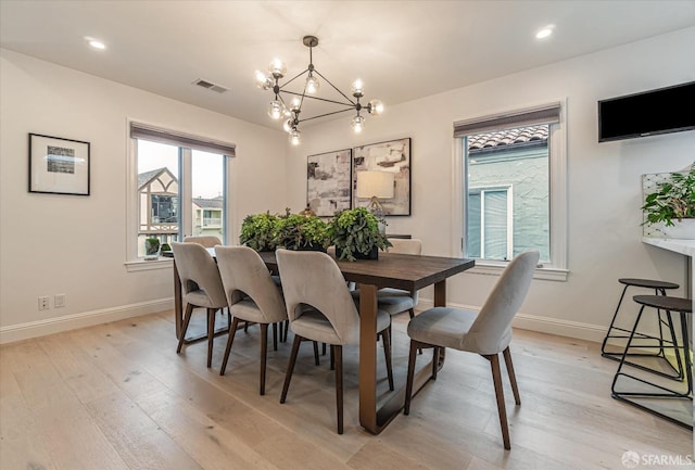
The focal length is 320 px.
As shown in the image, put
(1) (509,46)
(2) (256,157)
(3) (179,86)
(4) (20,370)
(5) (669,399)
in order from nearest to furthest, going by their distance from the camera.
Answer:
(5) (669,399), (4) (20,370), (1) (509,46), (3) (179,86), (2) (256,157)

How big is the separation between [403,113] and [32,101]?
147 inches

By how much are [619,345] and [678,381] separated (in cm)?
64

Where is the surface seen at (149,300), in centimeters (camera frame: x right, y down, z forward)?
(-232, 76, 370)

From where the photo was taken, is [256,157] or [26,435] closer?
[26,435]

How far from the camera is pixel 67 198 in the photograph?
3105 millimetres

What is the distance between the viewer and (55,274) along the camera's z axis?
305 cm

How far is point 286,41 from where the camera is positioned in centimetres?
261

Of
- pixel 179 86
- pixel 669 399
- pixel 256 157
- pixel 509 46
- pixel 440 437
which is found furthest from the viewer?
pixel 256 157

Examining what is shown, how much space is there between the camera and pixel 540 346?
268 centimetres

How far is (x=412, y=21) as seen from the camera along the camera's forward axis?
2336 millimetres

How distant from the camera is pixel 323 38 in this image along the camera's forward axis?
8.38 ft

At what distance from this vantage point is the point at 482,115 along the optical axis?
3346mm

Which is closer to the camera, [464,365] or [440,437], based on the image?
[440,437]

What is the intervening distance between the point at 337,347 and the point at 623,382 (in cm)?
194

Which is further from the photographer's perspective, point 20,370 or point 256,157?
point 256,157

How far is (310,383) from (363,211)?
119 cm

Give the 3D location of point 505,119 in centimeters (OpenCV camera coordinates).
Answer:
(161, -117, 321)

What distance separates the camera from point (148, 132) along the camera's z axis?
11.8ft

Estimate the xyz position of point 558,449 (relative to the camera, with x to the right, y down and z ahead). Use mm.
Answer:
(981, 998, 1464)

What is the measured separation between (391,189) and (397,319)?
58.3 inches

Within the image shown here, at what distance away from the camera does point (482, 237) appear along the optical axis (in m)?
3.53

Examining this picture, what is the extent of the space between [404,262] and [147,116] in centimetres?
346
